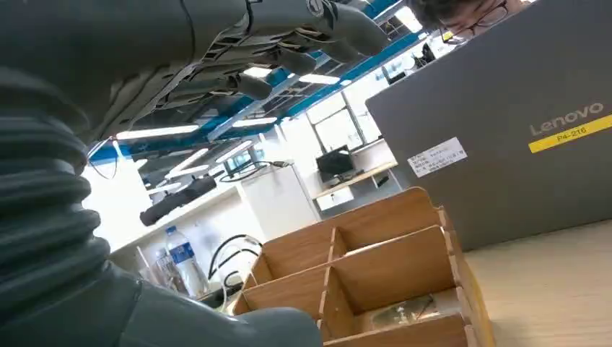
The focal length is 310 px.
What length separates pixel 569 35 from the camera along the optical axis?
30.2 centimetres

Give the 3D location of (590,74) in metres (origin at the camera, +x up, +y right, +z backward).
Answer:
(0.103, 0.275, -0.306)

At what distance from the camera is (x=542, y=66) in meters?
0.318

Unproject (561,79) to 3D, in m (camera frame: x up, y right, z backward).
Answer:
(0.102, 0.254, -0.316)

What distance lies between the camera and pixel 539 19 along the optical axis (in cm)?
30.7

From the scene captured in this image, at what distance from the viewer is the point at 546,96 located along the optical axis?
32.6 cm

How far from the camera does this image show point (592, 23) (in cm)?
29.4

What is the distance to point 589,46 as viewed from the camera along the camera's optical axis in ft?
0.982

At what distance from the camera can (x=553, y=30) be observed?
305 mm

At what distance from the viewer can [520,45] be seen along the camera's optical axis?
1.048ft

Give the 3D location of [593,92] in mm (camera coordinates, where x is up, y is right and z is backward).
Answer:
(87, 282, -310)

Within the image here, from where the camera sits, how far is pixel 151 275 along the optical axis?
40.62 inches
